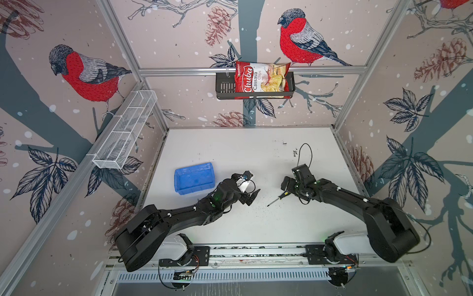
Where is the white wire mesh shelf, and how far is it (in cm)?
(116, 148), 72.6 cm
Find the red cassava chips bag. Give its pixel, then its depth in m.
(250, 77), 0.890 m
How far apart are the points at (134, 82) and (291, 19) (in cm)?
84.4
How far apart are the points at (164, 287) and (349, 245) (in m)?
0.69
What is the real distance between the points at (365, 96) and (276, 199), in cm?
76.6
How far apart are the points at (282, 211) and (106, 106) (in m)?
0.92
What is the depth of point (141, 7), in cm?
75.7
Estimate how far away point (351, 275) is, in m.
0.70
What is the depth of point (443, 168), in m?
0.60
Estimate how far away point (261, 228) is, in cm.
83.6
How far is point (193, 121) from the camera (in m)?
1.24
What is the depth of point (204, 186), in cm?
91.7
